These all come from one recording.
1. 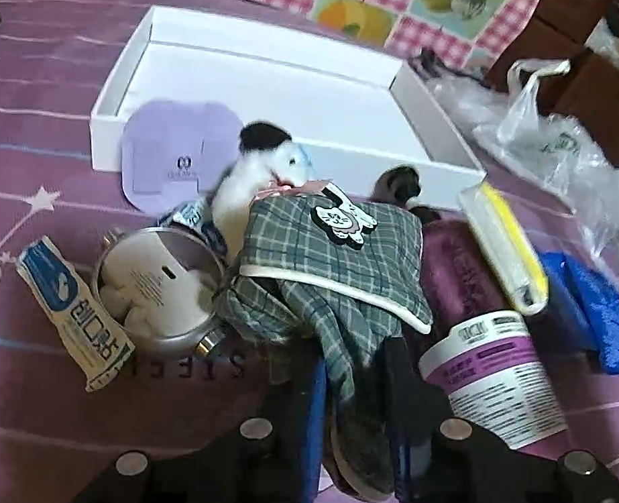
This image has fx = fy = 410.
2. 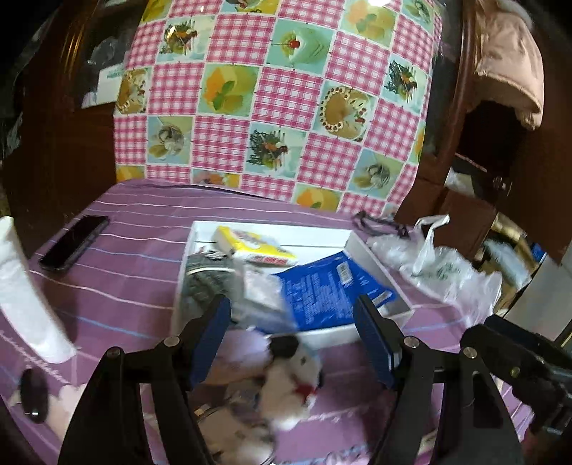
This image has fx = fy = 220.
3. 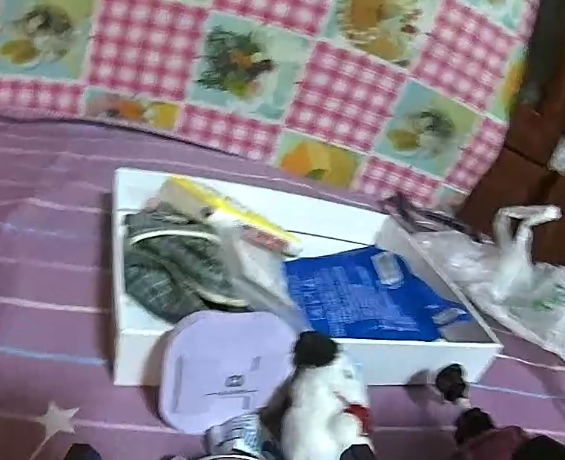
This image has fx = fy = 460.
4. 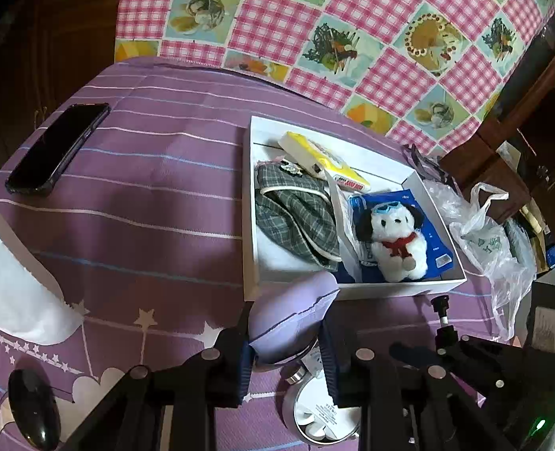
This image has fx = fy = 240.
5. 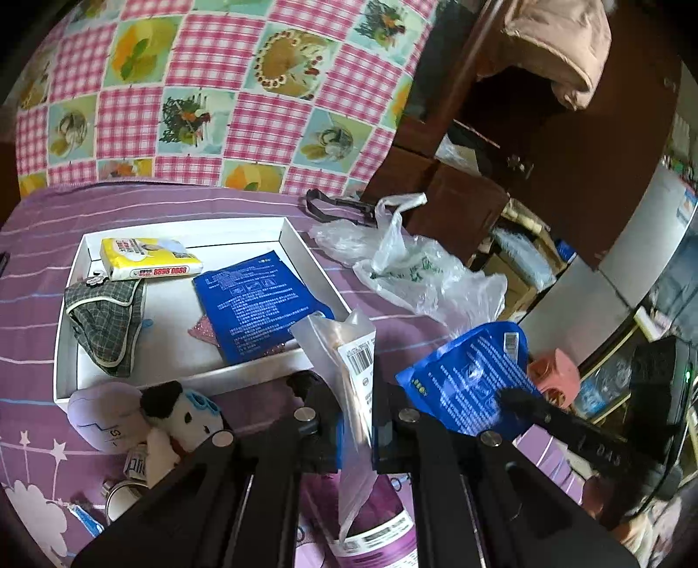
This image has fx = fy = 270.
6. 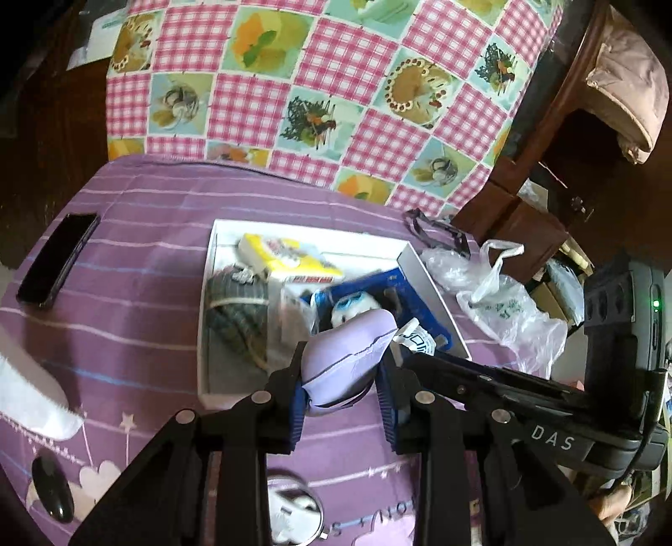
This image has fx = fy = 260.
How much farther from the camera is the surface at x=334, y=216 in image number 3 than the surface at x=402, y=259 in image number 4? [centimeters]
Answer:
24.9 cm
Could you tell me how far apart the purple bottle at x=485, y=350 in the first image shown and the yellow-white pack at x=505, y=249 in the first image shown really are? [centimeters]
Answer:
5.0 cm
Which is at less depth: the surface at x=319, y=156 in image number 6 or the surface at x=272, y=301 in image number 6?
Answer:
the surface at x=272, y=301 in image number 6
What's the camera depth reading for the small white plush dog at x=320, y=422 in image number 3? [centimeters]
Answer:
17.2 cm
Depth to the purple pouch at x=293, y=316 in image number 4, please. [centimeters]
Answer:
8.9 cm
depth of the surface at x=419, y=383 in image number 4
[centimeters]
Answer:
5.7 cm
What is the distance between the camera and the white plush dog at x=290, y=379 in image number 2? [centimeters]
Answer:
13.6 cm
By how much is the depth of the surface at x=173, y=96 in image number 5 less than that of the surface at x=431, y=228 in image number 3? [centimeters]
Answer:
34.5 cm
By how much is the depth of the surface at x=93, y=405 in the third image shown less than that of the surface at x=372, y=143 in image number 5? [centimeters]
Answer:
25.1 cm
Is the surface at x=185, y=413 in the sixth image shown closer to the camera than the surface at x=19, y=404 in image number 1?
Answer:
yes
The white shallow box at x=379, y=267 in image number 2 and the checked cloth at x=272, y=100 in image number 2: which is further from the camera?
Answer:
the checked cloth
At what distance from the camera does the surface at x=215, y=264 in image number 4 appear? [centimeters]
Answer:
18.4 cm
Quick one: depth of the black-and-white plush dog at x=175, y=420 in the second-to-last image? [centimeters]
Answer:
11.5 cm
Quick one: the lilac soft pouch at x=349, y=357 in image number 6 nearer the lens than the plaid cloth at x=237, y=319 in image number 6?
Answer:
yes
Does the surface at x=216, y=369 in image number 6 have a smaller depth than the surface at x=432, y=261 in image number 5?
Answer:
yes
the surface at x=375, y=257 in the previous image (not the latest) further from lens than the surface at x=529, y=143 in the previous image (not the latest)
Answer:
no
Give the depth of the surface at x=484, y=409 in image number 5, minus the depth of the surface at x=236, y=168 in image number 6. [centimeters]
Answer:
-23.5 cm
